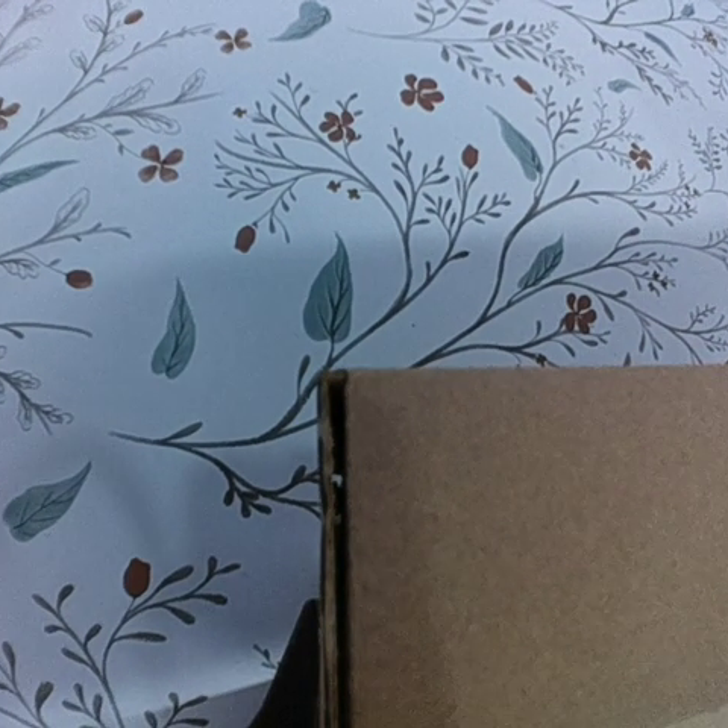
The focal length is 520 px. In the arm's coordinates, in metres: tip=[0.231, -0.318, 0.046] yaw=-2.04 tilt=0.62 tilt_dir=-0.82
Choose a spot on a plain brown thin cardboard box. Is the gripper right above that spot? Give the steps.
Plain brown thin cardboard box: pixel (575, 546)
Spot straight below the gripper: (305, 567)
Offset right in the picture ≈ 0.015 m
Offset up in the picture ≈ 0.024 m
Picture right, in the arm's axes = (cos(yaw), sin(yaw)) = (cos(-2.04), sin(-2.04)) = (-0.452, -0.892)
Picture up, in the arm's axes = (-sin(yaw), cos(yaw)) = (0.892, -0.452)
Move = offset right × picture right + offset up × picture up = 0.015 × (-0.452, -0.892) + 0.024 × (0.892, -0.452) = (0.015, -0.024) m
New position = tip + move = (0.231, -0.318) + (0.015, -0.024) = (0.246, -0.342) m
Distance to move = √(0.015² + (-0.024)²) = 0.028 m
Lined up (within 0.02 m)? 0.028 ≥ 0.02, so no
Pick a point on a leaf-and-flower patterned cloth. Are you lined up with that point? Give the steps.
Leaf-and-flower patterned cloth: pixel (146, 213)
Spot straight below the gripper: (305, 567)
Offset right in the picture ≈ -0.048 m
Offset up in the picture ≈ 0.100 m
Picture right, in the arm's axes = (cos(yaw), sin(yaw)) = (cos(-2.04), sin(-2.04)) = (-0.452, -0.892)
Picture up, in the arm's axes = (-sin(yaw), cos(yaw)) = (0.892, -0.452)
Move = offset right × picture right + offset up × picture up = -0.048 × (-0.452, -0.892) + 0.100 × (0.892, -0.452) = (0.111, -0.002) m
New position = tip + move = (0.231, -0.318) + (0.111, -0.002) = (0.342, -0.320) m
Distance to move = √(0.111² + (-0.002)²) = 0.111 m
Lined up (within 0.02 m)? 0.111 ≥ 0.02, so no
